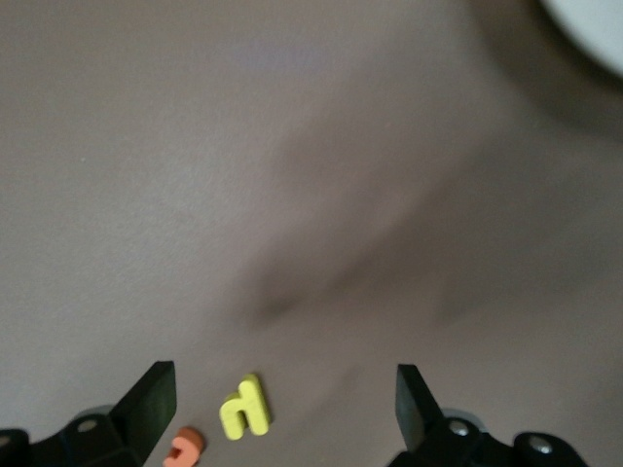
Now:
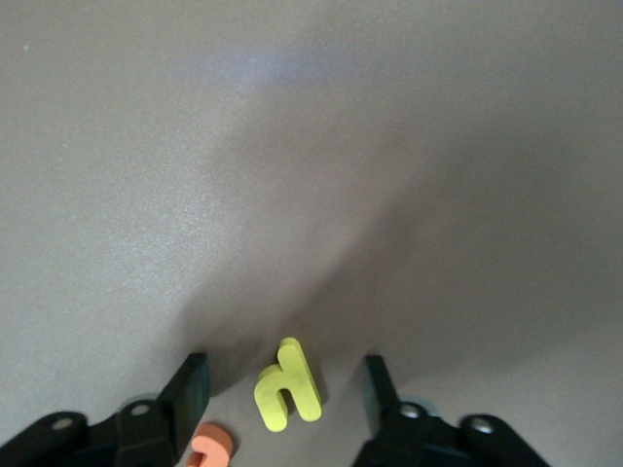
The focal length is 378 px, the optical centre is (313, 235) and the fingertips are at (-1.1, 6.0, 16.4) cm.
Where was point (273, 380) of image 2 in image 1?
[234, 403]
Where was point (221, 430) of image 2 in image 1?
[195, 433]
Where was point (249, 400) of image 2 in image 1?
[217, 414]
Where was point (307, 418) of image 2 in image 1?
[256, 433]
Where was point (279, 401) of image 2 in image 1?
[238, 418]
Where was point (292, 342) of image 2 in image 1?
[251, 378]
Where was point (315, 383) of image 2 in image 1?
[266, 408]
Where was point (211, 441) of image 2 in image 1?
[186, 441]
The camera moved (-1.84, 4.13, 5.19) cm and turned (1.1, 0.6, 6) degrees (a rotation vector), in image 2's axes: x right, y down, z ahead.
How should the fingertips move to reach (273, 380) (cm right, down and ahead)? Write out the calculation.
Same point in image 1: (234, 403)
Lens distortion: small
Without the rotation = (234, 403) rotated by (-1.1, -0.6, -6) degrees = (248, 420)
Shift in y = 420 - 380 = 40 px
Pixels from centre = 420 - 235 = 185 px
Depth = (focal length · move down - pixels from centre · move ahead) / shift = (378 · 4.13 - 185 · 5.19) / 40 = (1561.14 - 960.15) / 40 = 600.99 / 40 = 15.0 cm
Right of the camera = (x - centre x) · depth / focal length = (273 - 313) · 15.0 / 378 = -1.6 cm
Down from the camera = (y - centre y) · depth / focal length = (380 - 235) · 15.0 / 378 = 5.8 cm
Offset = (right, down, depth) - fingertips = (-1.6, 5.8, 15.0) - (-1.1, 6.0, 16.4) = (-0.5, -0.2, -1.4) cm
Is that point where the fingertips would close? yes
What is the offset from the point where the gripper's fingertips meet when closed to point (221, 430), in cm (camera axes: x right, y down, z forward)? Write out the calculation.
Same point in image 1: (195, 433)
Lens distortion: small, but the point shifts too little to triangulate reliably
Estimated depth ≈ 15.4 cm
Right of the camera ≈ -3.8 cm
Down from the camera ≈ 8.1 cm
Offset = (right, down, depth) - fingertips = (-3.8, 8.1, 15.4) - (-1.1, 6.0, 16.4) = (-2.7, 2.1, -1.0) cm
Is that point where the fingertips would close? no
